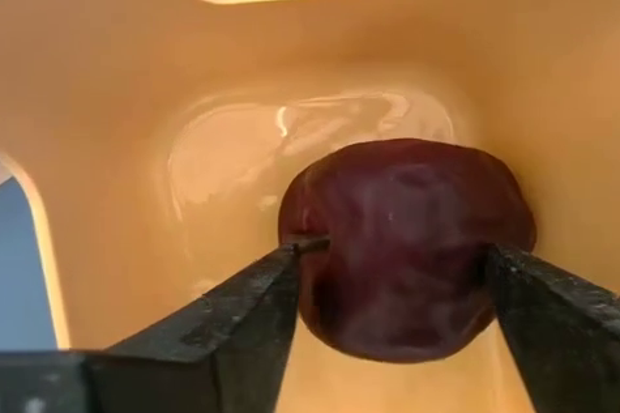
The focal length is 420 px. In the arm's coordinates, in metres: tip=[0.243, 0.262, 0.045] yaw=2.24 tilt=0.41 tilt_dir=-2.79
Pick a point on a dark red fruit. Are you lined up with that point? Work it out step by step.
Dark red fruit: at (405, 239)
Where the gripper would land: (404, 263)
Error right in the image ≈ -0.001 m
Error up in the image ≈ 0.007 m
Image right, in the arm's axes = (cos(yaw), sin(yaw)) = (cos(2.24), sin(2.24)) = (-0.620, 0.784)
Image up, in the arm's axes = (-sin(yaw), cos(yaw)) = (-0.784, -0.620)
Move = error right × image right + error up × image up = -0.001 × (-0.620, 0.784) + 0.007 × (-0.784, -0.620) = (-0.005, -0.005) m
Target = tip + move = (0.243, 0.262) + (-0.005, -0.005) = (0.238, 0.257) m
Length of the move = √((-0.005)² + (-0.005)²) = 0.007 m
Lined up (within 0.02 m)? 0.007 < 0.02, so yes
